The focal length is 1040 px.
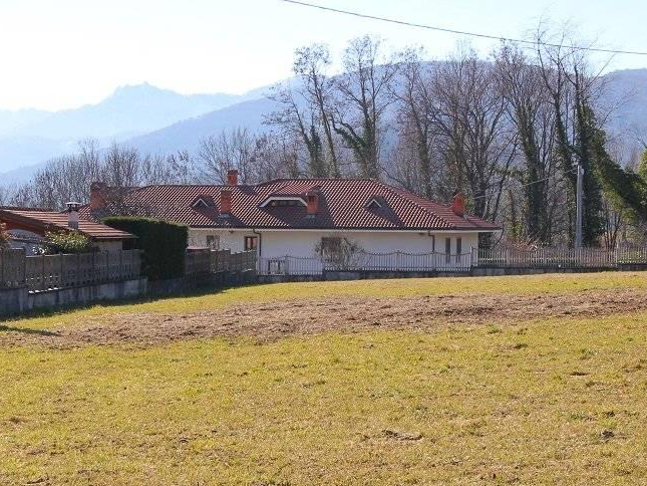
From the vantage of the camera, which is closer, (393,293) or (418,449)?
(418,449)

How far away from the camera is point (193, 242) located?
59683mm

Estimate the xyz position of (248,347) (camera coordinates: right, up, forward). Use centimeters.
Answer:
(-134, -187, 1844)

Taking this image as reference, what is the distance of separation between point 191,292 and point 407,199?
24180 millimetres

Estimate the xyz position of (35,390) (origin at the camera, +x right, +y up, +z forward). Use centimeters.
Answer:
(-399, -204, 1429)

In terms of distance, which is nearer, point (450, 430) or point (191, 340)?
point (450, 430)

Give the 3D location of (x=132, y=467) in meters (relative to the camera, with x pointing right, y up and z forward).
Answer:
(-1.80, -2.12, 9.73)

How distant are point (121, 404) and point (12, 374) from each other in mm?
3463

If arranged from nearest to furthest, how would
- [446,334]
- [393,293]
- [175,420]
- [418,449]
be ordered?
1. [418,449]
2. [175,420]
3. [446,334]
4. [393,293]

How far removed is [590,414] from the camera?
11.4 m

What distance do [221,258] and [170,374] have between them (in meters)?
30.4

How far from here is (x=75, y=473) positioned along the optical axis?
9498mm

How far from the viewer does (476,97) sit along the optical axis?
76.0 meters

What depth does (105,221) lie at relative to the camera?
39406 millimetres

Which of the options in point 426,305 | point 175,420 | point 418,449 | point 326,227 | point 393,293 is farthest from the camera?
point 326,227

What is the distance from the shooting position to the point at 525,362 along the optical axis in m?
15.1

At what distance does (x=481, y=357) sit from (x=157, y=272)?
2439 cm

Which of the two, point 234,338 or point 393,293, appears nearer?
point 234,338

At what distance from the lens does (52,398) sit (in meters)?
13.7

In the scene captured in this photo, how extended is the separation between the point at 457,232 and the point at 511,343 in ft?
136

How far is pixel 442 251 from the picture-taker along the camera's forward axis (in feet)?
193

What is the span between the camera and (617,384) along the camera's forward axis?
13.1 meters

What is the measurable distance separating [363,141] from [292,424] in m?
69.5
